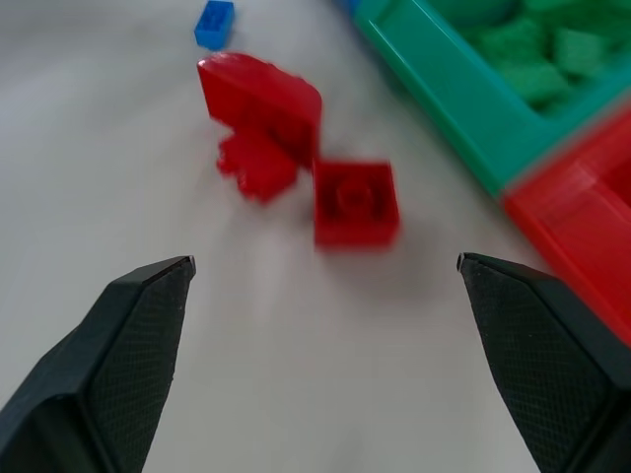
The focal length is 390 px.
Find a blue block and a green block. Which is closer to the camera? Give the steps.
Blue block: at (213, 27), depth ≈ 21.7 cm
Green block: at (582, 51), depth ≈ 18.7 cm
Comparison: 18.7 < 21.7
Answer: green block
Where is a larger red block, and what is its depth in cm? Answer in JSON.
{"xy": [570, 207], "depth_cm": 13.6}
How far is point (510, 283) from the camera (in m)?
0.080
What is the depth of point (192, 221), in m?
0.181
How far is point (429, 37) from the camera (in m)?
0.171
